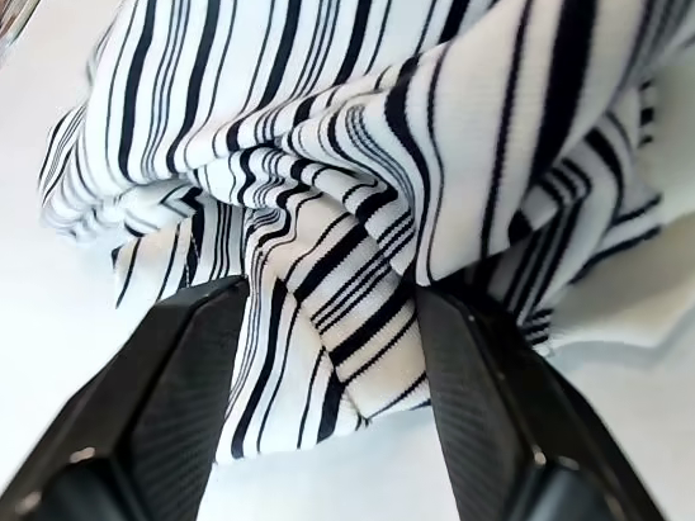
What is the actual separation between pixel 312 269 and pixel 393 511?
0.065m

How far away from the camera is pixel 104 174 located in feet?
0.499

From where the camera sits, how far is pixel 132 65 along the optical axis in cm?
13.5

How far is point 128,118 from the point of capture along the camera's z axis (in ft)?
0.460

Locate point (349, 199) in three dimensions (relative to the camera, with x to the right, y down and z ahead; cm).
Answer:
(0.0, -1.5, 9.2)

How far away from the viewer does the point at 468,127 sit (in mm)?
63

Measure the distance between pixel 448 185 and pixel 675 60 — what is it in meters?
0.049

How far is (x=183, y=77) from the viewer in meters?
0.128

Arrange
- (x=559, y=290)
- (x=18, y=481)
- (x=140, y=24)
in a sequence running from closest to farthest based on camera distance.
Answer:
(x=18, y=481) < (x=559, y=290) < (x=140, y=24)

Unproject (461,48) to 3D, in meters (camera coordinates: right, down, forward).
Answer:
(0.018, -0.033, 0.061)

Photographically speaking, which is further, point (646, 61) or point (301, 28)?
point (301, 28)

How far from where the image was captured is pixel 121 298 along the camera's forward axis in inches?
6.24

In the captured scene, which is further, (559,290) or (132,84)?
(132,84)

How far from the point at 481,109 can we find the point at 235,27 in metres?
0.090

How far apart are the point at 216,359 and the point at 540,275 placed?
68 mm

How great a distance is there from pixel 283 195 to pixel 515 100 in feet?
0.219

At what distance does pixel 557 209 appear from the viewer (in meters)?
0.071

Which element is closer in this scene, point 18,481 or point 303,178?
point 18,481

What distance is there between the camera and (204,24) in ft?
0.396

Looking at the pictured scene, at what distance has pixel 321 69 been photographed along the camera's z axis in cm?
10.5

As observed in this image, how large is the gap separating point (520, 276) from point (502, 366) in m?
0.025

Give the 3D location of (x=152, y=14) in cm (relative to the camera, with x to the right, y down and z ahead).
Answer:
(-6.4, -8.1, 12.8)

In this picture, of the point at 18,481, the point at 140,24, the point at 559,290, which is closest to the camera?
the point at 18,481
